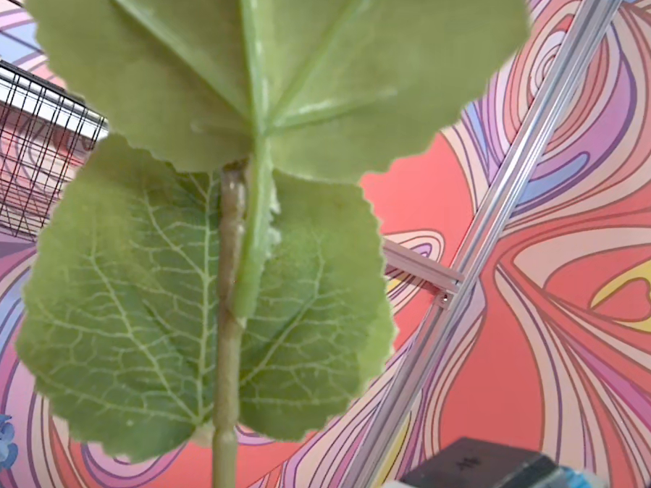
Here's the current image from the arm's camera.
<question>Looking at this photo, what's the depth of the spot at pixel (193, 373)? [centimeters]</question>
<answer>8.7 cm</answer>
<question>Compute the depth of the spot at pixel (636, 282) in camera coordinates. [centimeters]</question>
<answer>72.5 cm</answer>
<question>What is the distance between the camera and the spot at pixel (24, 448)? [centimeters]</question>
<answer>49.9 cm</answer>
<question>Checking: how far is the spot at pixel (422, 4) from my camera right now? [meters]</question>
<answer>0.069 m</answer>
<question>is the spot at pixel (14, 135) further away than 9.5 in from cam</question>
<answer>yes</answer>
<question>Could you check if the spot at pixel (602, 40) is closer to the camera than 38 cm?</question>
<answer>no</answer>
